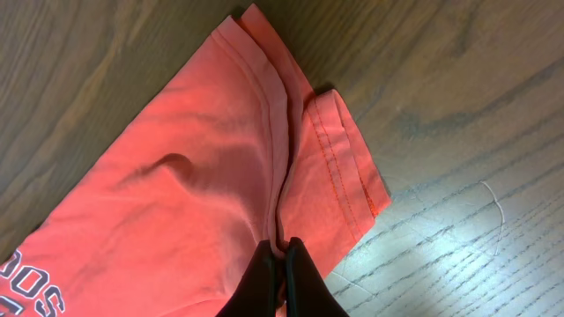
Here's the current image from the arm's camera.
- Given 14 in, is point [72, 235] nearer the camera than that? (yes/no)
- yes
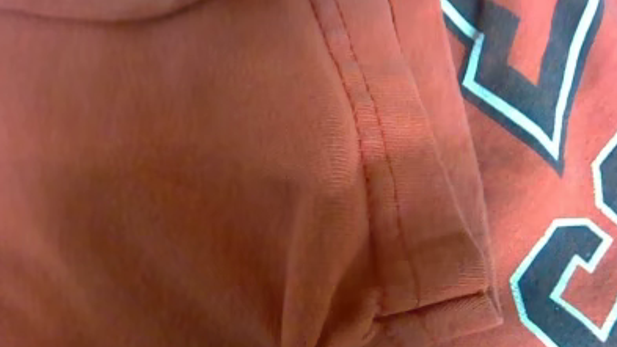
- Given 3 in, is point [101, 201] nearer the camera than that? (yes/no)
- no
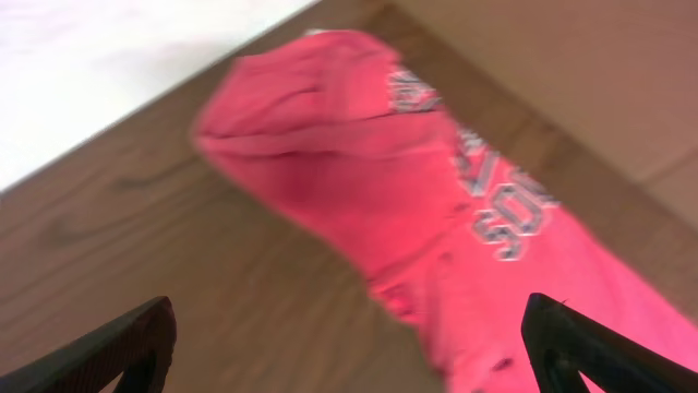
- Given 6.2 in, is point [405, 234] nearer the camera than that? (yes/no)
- no
